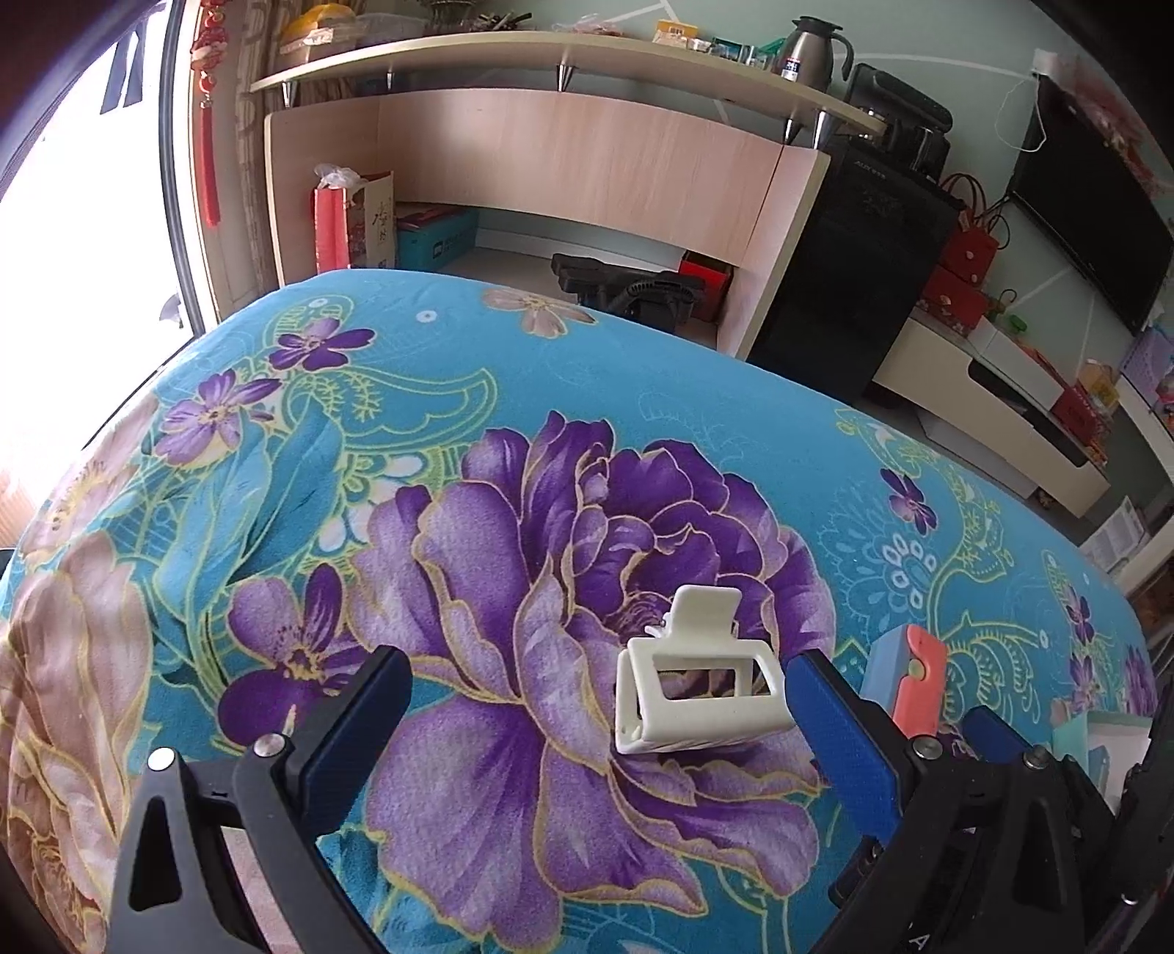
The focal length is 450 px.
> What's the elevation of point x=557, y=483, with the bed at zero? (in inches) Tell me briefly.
Relative to the bed, the height of point x=557, y=483 is 0.0 inches.
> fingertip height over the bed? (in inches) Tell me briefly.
The tool tip's height over the bed is 0.7 inches.
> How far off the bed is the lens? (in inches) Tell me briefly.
The lens's height over the bed is 5.6 inches.
